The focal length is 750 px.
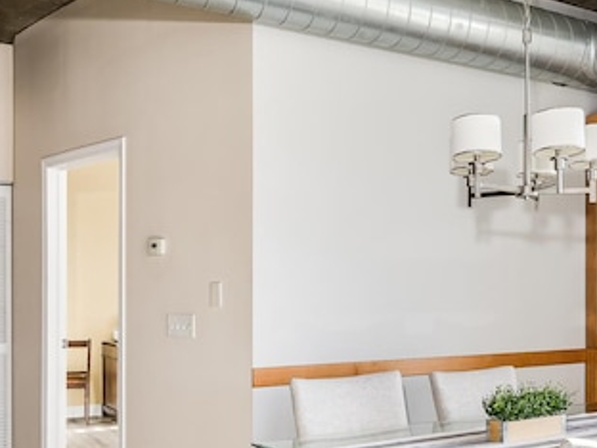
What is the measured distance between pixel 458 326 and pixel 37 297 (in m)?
2.82

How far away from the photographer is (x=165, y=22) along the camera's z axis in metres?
4.19

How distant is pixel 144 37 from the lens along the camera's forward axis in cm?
433

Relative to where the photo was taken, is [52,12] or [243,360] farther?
[52,12]

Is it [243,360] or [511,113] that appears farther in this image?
[511,113]

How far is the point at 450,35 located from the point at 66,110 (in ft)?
8.17

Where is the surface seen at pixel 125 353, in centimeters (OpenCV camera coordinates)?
(-97, 74, 433)

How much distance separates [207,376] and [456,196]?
67.4 inches

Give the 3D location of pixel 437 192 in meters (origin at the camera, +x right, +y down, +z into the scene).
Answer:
(0.78, -0.18, 4.22)

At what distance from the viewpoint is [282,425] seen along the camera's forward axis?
3.64 metres

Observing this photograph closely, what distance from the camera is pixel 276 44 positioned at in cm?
378

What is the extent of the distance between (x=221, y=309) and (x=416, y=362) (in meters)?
1.11

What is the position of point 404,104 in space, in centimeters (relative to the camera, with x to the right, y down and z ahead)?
(58, -65, 415)

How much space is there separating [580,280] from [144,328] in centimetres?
274

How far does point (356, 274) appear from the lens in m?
3.92

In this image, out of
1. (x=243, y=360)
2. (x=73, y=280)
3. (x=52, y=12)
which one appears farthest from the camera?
(x=73, y=280)

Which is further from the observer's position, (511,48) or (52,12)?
(52,12)

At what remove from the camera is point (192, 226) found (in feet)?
13.0

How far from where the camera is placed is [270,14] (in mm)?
3500

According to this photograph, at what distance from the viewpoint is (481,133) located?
279 cm

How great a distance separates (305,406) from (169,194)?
1.56 m

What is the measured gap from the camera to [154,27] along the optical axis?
4.26 meters

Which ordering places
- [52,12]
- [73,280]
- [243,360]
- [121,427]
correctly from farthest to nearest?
[73,280], [52,12], [121,427], [243,360]
